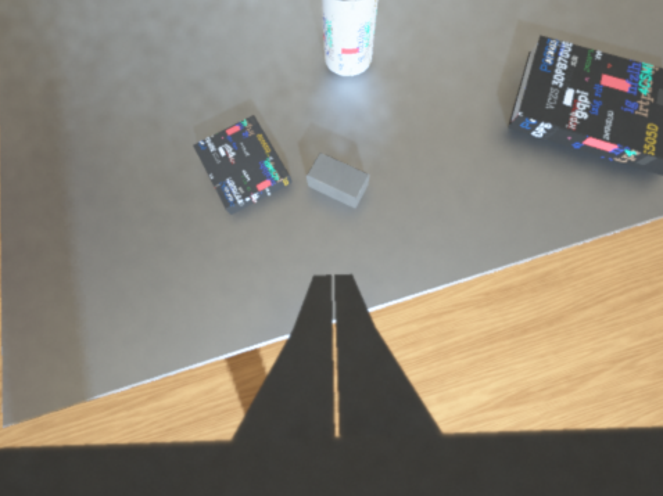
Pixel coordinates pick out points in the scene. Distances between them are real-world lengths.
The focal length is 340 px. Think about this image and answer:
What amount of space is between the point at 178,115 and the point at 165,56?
0.106 metres

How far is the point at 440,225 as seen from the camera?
410mm

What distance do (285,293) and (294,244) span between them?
58 mm

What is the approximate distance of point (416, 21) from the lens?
48.0 centimetres

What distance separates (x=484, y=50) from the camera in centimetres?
46.5

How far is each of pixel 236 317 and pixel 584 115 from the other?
1.576 ft

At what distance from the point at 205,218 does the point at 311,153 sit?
0.155 meters

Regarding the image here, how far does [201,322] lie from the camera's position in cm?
39.3

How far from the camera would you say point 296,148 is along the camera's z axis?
17.27 inches

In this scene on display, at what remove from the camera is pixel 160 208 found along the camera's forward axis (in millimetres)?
426

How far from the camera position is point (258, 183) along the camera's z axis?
40.6 centimetres

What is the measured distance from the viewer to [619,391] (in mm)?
1080

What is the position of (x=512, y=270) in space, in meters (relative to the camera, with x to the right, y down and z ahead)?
(0.611, 0.074, 1.170)

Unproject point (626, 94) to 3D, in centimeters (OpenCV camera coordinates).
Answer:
(36.5, -19.1, 41.1)
